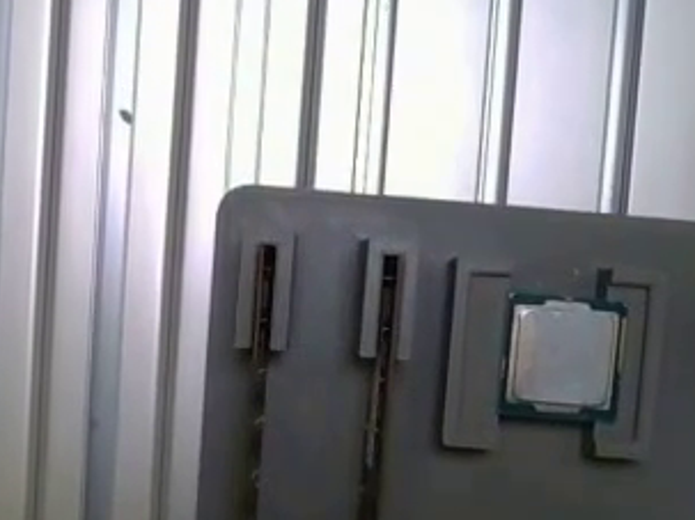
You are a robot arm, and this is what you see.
the square silver processor real width = 3.3 centimeters
the square silver processor observed depth = 27.0 centimeters
